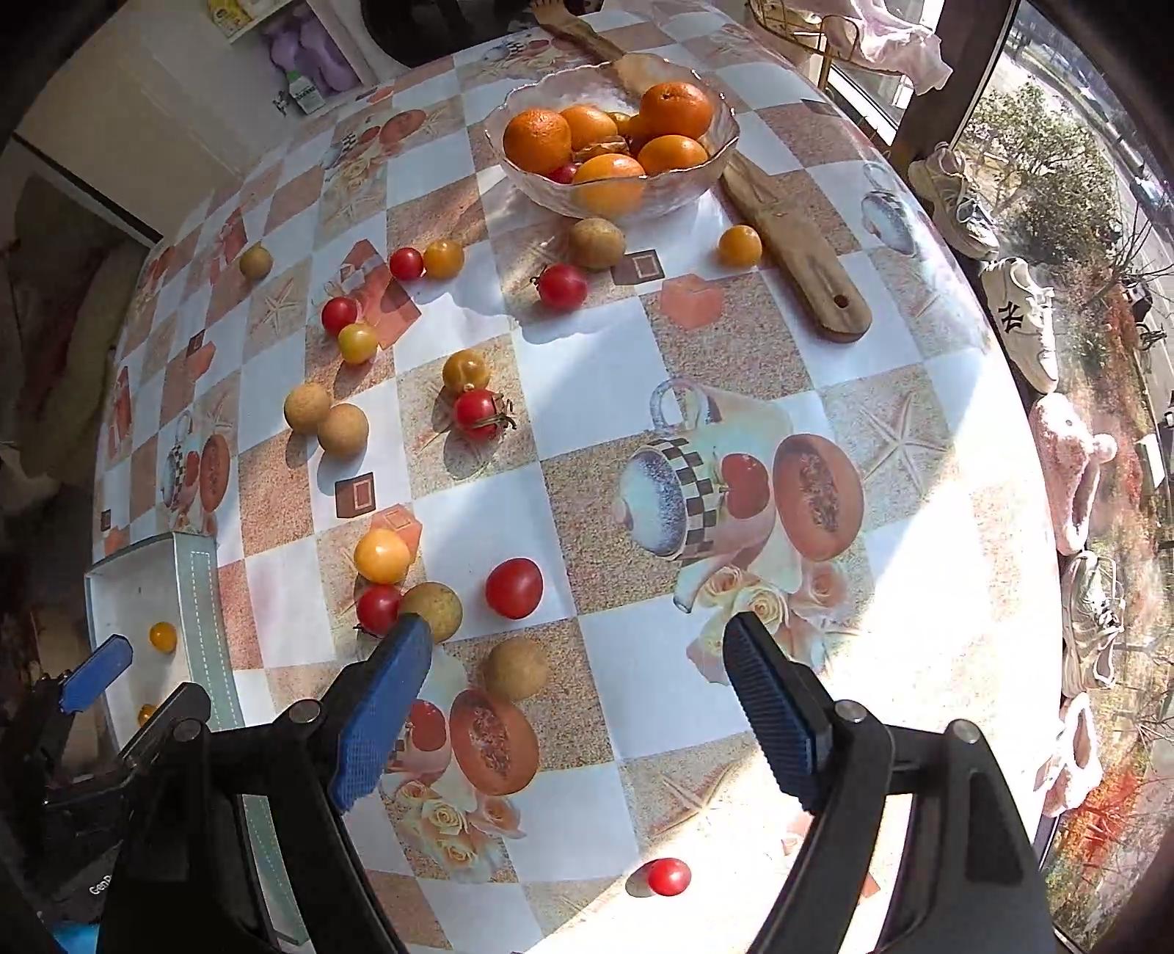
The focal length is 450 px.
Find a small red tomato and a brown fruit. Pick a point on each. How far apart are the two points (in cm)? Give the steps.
Small red tomato: at (668, 877), depth ≈ 14.1 cm
Brown fruit: at (514, 668), depth ≈ 16.0 cm
Difference in the image plane ≈ 11.7 cm
Depth difference = 16.0 - 14.1 = 1.9 cm
Straight-line distance = sqrt(difference in the image plane^2 + depth difference^2) = sqrt(11.7^2 + 1.9^2) = 11.9 cm
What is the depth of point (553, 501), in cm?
18.7
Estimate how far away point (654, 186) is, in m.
0.154
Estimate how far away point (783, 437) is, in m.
0.174
